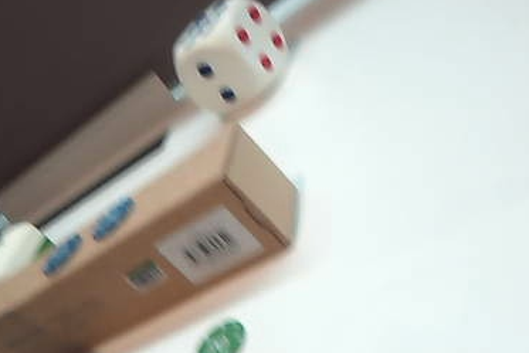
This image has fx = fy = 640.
the green chip located at x=221, y=345 / the long brown rectangular box located at x=219, y=213 distance (inches)	3
width of the large white die in scene (inches)	4
the large white die distance from lens (inches)	23
depth reading for the green chip located at x=221, y=345 (inches)	15
